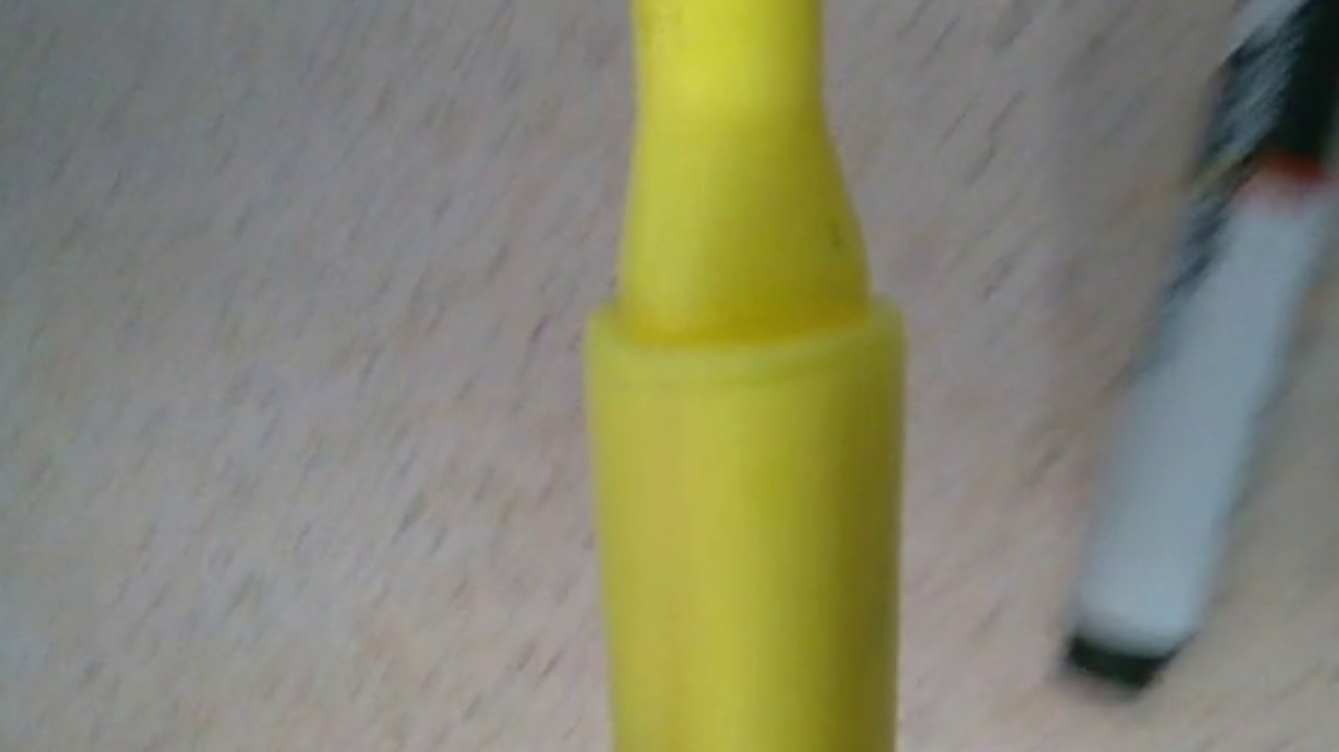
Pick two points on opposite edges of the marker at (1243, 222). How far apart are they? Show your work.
True span ≈ 1.6 cm
Opposite edges: (1188, 206), (1321, 245)
Span in the image = sqrt((1321 - 1188)^2 + (245 - 206)^2) = 139 px
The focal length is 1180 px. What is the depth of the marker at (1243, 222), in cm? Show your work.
Depth = focal length * true span / span in the image = 1180 * 1.6 / 139 = 13.6 cm
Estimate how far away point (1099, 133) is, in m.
0.16
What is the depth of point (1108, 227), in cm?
15.7
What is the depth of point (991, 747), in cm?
17.3
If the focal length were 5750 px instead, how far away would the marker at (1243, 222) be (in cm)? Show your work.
Depth = focal length * true span / span in the image = 5750 * 1.6 / 139 = 66.2 cm
